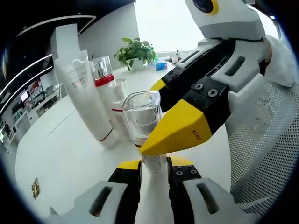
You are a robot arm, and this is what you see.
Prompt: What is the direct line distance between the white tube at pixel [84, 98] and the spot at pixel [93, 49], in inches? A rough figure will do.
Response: 139

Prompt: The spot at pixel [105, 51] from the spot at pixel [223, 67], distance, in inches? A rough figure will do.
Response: 127

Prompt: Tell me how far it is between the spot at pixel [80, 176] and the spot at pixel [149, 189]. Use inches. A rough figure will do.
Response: 5

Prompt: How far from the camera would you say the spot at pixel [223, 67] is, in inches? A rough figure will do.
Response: 2

